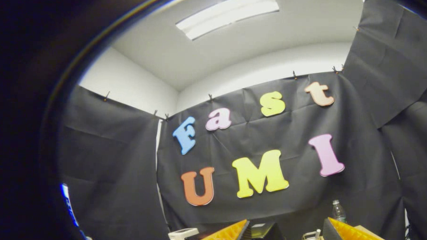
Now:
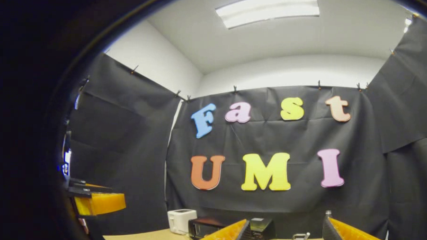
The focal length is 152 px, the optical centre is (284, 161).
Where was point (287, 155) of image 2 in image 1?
[277, 152]
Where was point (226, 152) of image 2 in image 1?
[214, 162]
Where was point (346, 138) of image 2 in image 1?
[335, 121]
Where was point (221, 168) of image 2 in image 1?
[213, 180]
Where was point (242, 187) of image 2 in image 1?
[238, 194]
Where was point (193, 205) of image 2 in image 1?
[194, 223]
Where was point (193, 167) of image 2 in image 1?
[185, 185]
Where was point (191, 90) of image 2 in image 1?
[169, 108]
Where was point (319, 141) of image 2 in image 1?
[307, 130]
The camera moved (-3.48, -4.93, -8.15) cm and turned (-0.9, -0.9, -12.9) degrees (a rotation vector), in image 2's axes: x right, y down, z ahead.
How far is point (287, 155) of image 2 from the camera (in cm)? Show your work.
Match in image 1: (277, 152)
Lens distortion: small
Corrected for the turn = (277, 152) rotated by (0.9, 0.9, 12.9) degrees = (282, 149)
Disparity in y = 149 − 155 = -6 px, too small to triangulate
Depth by eye ≈ 114.0 cm
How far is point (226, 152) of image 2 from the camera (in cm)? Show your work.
Match in image 1: (214, 162)
Lens distortion: too large to triangulate
Depth by eye ≈ 117.4 cm
